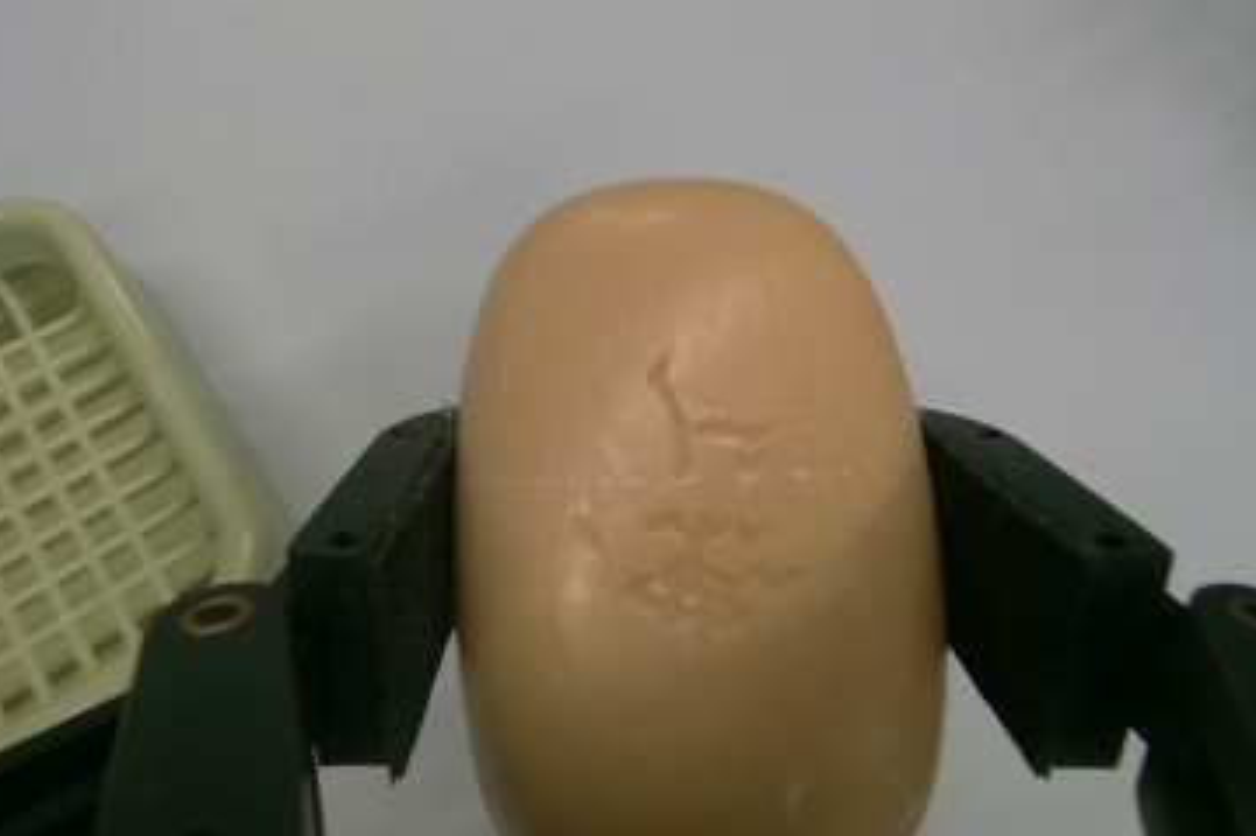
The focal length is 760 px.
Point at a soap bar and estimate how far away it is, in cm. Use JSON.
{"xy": [701, 617], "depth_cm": 7.1}
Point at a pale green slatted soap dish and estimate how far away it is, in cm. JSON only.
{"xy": [71, 498], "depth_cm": 15.9}
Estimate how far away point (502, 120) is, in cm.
23.2
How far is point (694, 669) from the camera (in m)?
0.07
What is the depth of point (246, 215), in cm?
21.3
